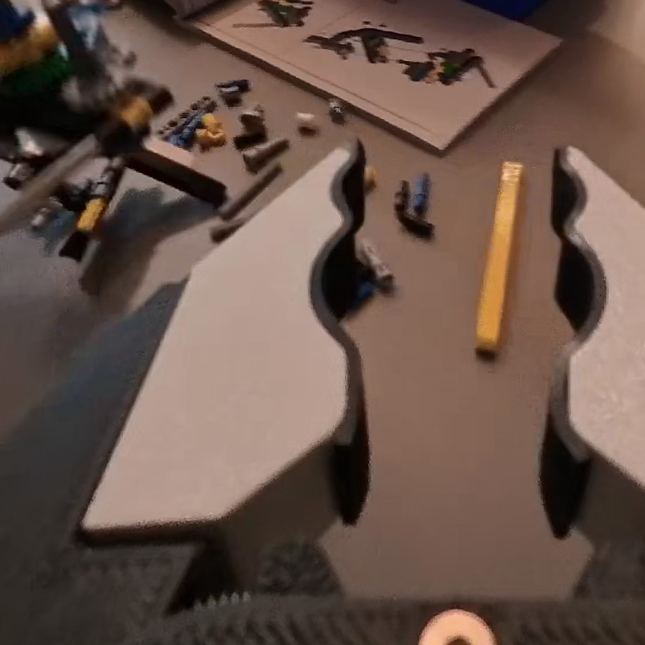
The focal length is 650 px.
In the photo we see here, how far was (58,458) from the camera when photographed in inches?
3.14

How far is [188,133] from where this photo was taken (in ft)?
1.060

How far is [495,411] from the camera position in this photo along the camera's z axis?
8.98 inches

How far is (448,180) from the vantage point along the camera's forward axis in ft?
0.964

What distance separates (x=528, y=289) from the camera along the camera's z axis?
254 millimetres

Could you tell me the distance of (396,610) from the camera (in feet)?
0.190

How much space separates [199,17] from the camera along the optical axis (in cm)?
38.5
